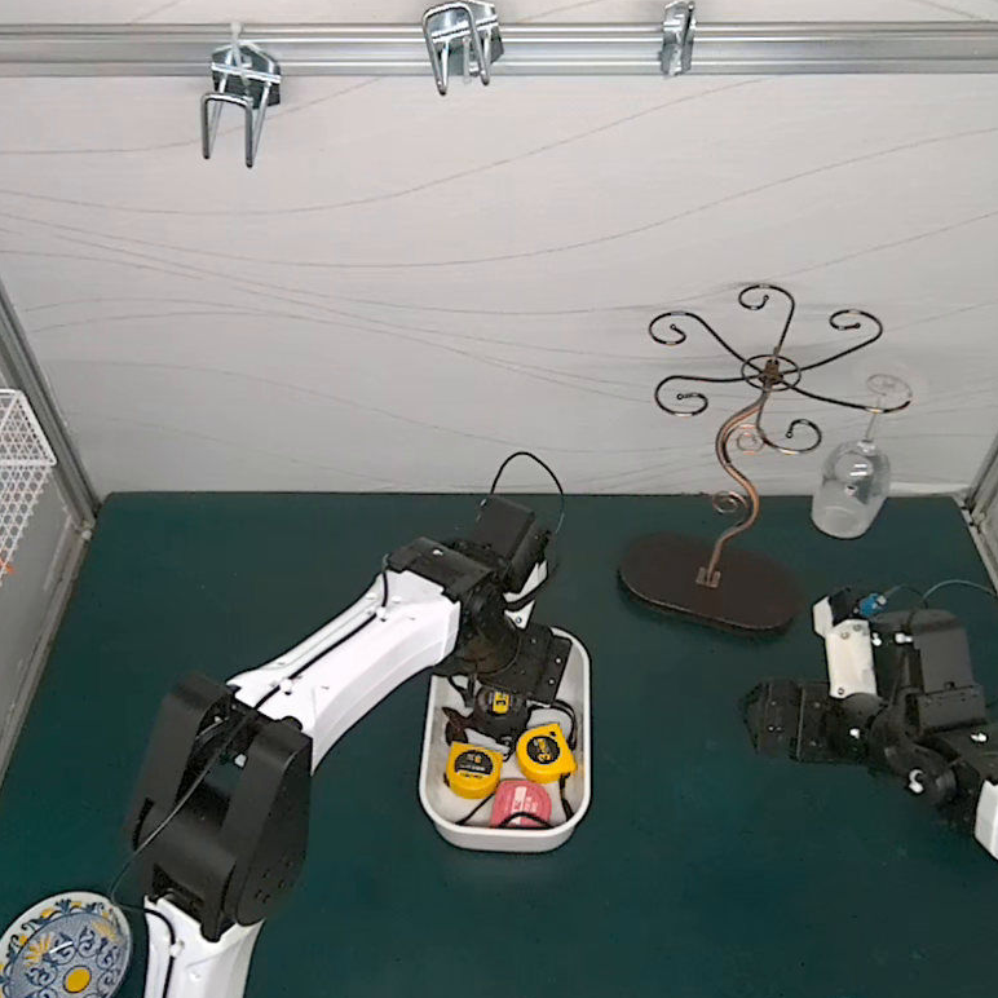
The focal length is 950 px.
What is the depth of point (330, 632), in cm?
61.2
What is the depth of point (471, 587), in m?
0.681
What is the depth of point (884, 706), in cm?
73.1
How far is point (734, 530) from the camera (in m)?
1.055
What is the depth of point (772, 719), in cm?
78.9
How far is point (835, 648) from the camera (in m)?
0.791
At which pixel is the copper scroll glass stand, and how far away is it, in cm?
(675, 575), 113.6 cm
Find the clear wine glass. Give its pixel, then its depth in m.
(855, 482), 0.966 m
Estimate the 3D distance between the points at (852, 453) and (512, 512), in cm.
37.5
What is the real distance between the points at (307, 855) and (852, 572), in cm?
79.8
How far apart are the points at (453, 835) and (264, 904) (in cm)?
37.1
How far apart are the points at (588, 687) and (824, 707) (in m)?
0.266
